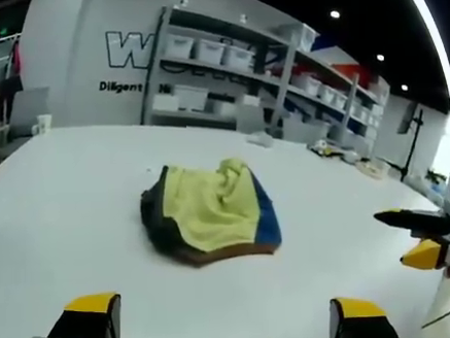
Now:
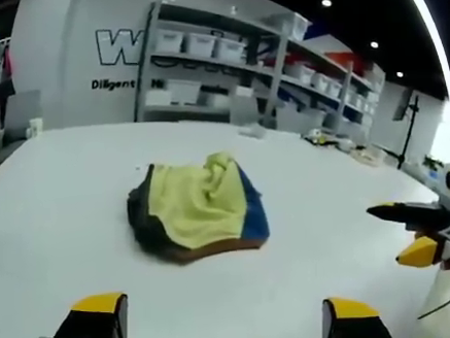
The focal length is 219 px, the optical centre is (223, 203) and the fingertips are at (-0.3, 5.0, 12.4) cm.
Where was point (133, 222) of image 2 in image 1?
[147, 222]
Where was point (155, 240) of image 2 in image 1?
[169, 242]
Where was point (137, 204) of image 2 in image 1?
[150, 205]
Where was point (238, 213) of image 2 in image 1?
[251, 219]
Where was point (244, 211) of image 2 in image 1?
[257, 217]
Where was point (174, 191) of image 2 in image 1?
[188, 193]
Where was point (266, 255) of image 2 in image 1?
[278, 260]
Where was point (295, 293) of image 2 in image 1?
[305, 297]
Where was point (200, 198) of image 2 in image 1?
[214, 202]
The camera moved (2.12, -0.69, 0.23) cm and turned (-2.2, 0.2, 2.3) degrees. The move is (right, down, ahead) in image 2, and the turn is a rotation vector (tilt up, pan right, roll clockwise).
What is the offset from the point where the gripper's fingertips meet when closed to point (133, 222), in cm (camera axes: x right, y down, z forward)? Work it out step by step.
Match in image 1: (147, 222)
Lens distortion: too large to triangulate
Depth ≈ 31.1 cm
Right of the camera ≈ -13.6 cm
Down from the camera ≈ 2.8 cm
Offset = (right, down, depth) − fingertips = (-13.6, 2.8, 31.1) − (-0.3, 5.0, 12.4) = (-13.3, -2.2, 18.7) cm
If I closed now, would that point be between the fingertips? no
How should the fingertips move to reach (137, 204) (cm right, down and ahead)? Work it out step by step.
Match in image 1: (150, 205)
Lens distortion: too large to triangulate
Depth ≈ 32.4 cm
Right of the camera ≈ -13.4 cm
Down from the camera ≈ 0.2 cm
Offset = (right, down, depth) − fingertips = (-13.4, 0.2, 32.4) − (-0.3, 5.0, 12.4) = (-13.1, -4.8, 20.0) cm
If I closed now, would that point be between the fingertips? no
